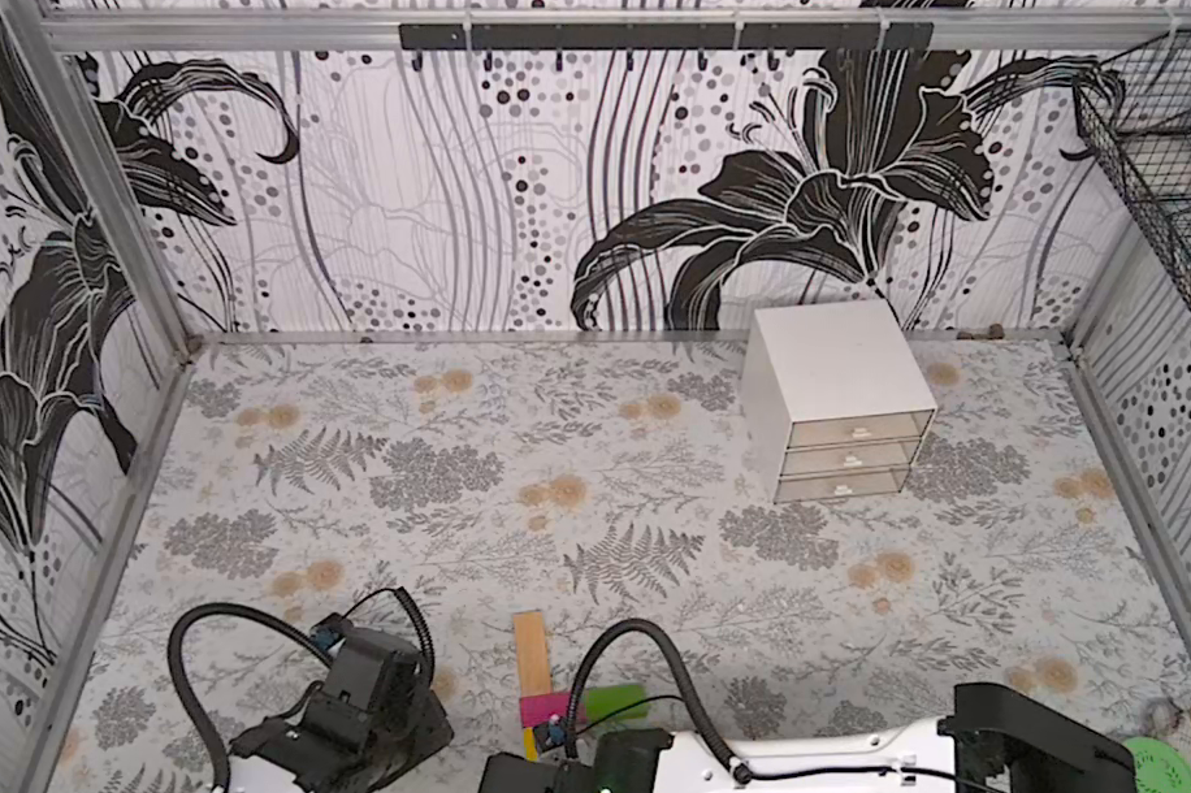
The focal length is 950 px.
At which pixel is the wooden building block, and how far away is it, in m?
(532, 637), 0.956 m
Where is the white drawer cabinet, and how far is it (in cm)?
(839, 399), 98.1 cm
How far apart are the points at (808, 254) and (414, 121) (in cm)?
49.7
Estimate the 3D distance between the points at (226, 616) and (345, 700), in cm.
15.3
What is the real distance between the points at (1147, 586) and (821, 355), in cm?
41.9
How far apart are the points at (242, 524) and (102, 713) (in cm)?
23.5
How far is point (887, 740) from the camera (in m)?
0.50
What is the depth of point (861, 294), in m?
1.23
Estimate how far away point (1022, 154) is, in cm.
108.0
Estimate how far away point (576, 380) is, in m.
1.20
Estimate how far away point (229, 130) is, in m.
1.05
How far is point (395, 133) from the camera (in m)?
1.05
